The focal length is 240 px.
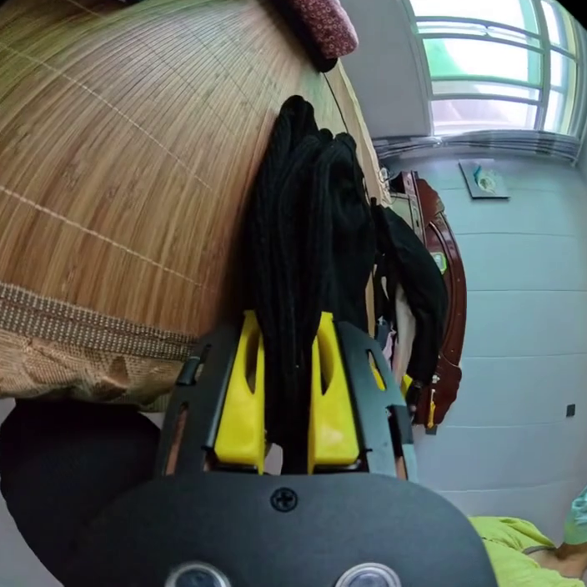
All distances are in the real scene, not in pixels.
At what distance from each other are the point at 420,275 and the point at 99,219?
4.191ft

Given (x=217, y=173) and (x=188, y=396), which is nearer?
(x=188, y=396)

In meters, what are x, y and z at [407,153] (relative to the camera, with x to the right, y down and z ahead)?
(1.443, -1.791, 2.533)

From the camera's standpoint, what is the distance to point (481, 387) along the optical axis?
161.5 cm

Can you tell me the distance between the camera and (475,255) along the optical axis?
1988mm

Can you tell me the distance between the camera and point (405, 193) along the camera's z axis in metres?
2.278

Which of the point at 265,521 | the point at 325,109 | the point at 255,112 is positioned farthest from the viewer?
the point at 325,109

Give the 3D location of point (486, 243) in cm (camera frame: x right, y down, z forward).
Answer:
(199.8, -56.0, 195.7)

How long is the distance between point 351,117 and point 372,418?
1.324 m

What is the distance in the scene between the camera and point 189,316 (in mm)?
149

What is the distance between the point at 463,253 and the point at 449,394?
1.394m

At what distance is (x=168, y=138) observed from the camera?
0.134 meters

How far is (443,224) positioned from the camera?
7.070 ft

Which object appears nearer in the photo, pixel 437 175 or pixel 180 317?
pixel 180 317

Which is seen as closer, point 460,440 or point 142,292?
point 142,292

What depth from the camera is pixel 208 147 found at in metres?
0.172

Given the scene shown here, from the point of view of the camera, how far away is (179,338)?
13.9cm

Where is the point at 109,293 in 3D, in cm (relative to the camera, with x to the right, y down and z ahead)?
(-9.4, -0.2, 9.8)

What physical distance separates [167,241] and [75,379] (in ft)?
0.331

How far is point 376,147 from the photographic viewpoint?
2.503 meters

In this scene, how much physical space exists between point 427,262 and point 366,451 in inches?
52.44

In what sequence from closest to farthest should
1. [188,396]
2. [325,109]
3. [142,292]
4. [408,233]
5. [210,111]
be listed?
1. [188,396]
2. [142,292]
3. [210,111]
4. [325,109]
5. [408,233]

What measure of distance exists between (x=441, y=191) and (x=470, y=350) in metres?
1.801
